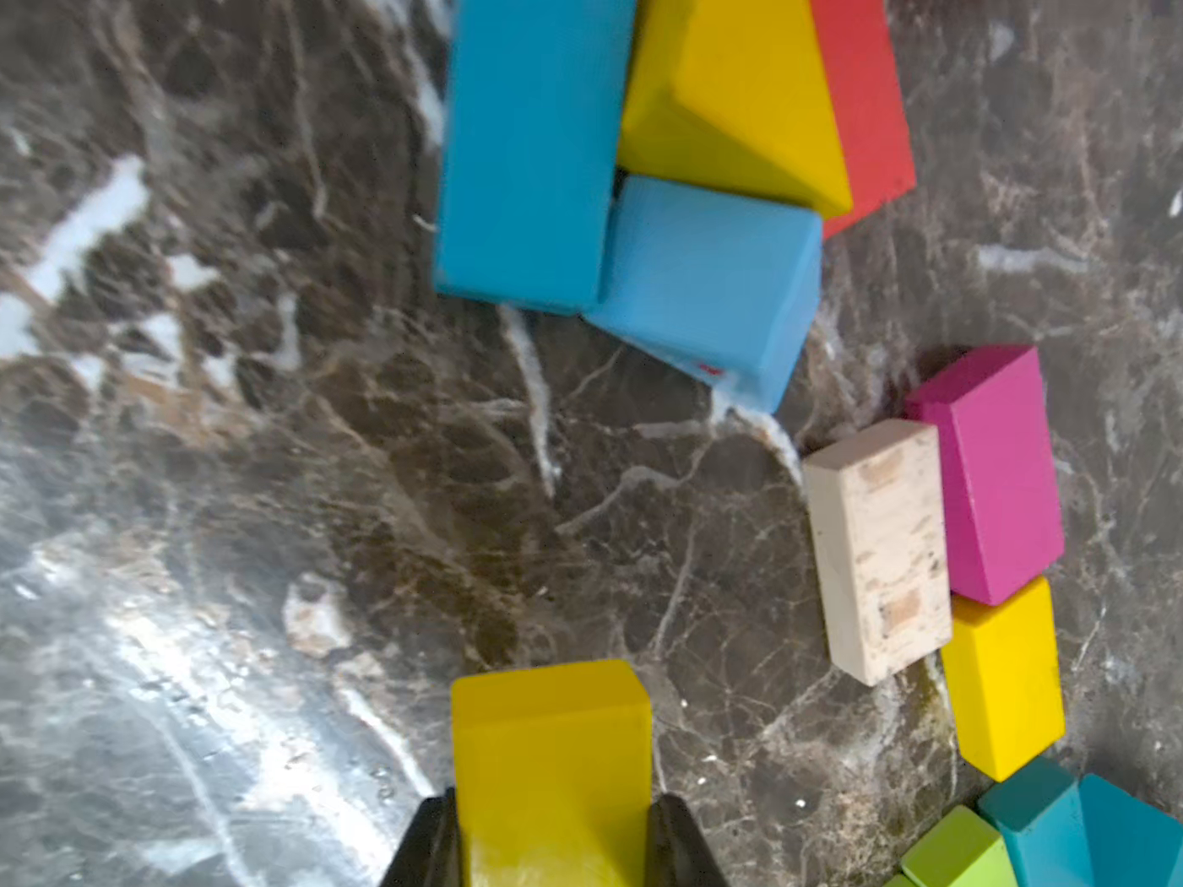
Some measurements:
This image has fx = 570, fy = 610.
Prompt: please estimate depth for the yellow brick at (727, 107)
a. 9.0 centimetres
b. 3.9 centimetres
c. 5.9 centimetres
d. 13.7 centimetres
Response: a. 9.0 centimetres

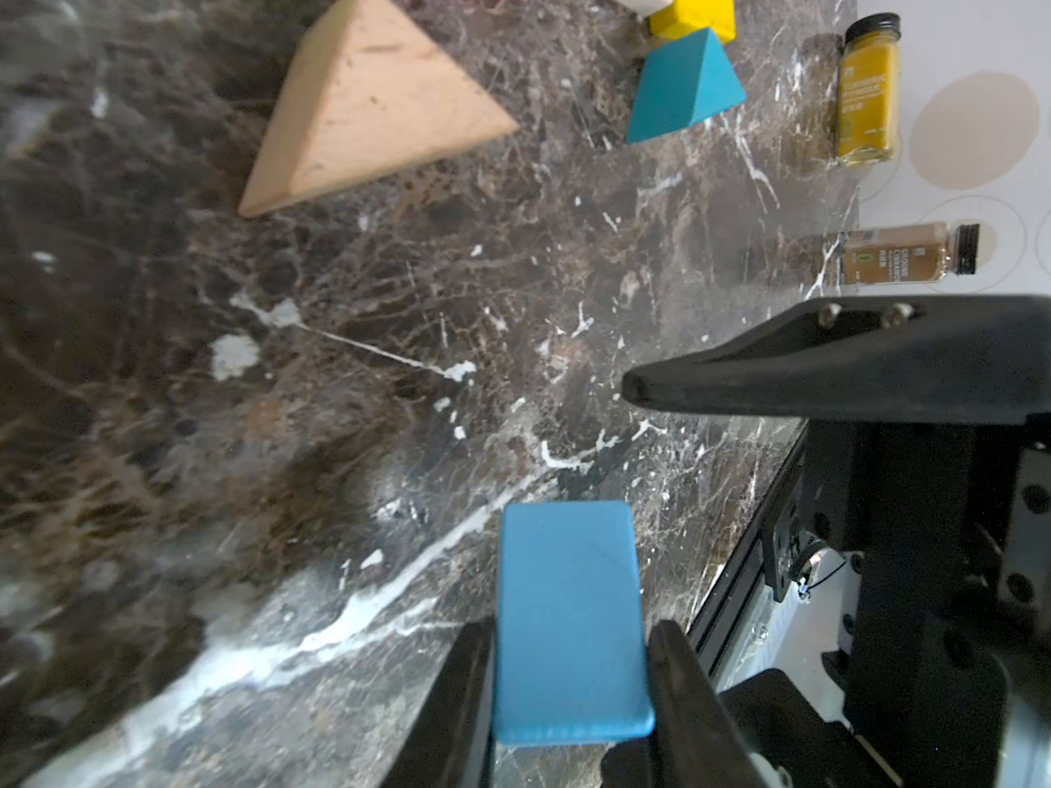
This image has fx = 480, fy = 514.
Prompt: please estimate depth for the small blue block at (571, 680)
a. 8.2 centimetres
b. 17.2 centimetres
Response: a. 8.2 centimetres

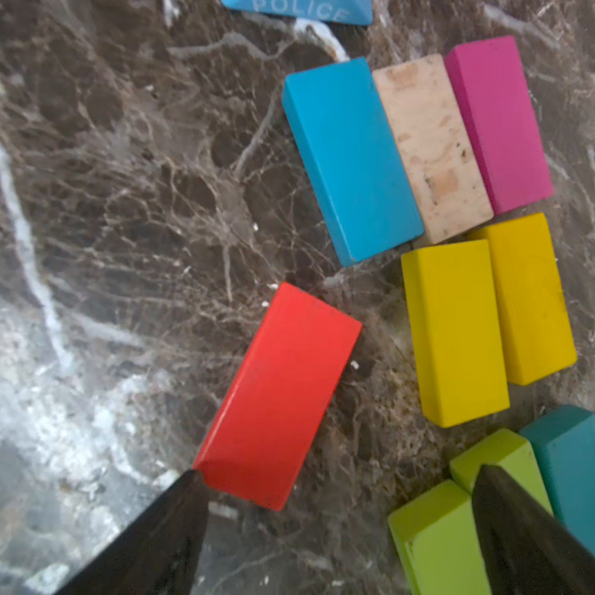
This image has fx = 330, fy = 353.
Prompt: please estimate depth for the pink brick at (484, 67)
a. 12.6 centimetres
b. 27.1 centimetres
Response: a. 12.6 centimetres

